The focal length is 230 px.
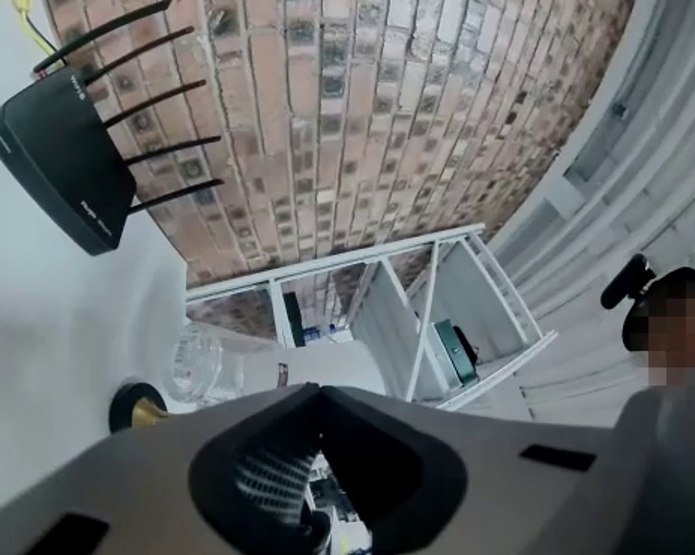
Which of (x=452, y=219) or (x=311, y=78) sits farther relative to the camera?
(x=452, y=219)

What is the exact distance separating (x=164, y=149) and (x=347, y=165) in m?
0.485

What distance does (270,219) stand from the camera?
2.304 ft

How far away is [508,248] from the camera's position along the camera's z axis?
7.090 ft

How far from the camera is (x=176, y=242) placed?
61.0cm

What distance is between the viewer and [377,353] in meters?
1.445

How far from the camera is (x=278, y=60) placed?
32.9 centimetres

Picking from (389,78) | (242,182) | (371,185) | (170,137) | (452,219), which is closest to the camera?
(170,137)

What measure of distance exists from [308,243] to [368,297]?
634 millimetres

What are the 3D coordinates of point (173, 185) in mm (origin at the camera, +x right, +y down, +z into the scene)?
(-441, -236, 455)

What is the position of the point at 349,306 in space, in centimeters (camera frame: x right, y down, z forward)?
(1.3, 22.2, 172.1)

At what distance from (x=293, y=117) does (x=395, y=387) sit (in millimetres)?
1348

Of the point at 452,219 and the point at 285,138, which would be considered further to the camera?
the point at 452,219

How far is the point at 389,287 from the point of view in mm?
1053

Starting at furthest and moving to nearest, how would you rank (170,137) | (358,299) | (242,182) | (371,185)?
(358,299)
(371,185)
(242,182)
(170,137)

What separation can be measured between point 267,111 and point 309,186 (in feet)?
0.852

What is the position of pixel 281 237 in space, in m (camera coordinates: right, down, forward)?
(-0.240, -0.145, 0.795)

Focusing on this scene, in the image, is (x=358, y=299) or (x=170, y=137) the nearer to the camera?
(x=170, y=137)

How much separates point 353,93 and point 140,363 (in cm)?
77.0

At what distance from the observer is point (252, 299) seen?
1.106 metres

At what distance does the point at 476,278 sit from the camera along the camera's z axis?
1.149 m

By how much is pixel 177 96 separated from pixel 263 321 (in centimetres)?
129.9

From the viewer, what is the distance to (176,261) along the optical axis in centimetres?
62.1
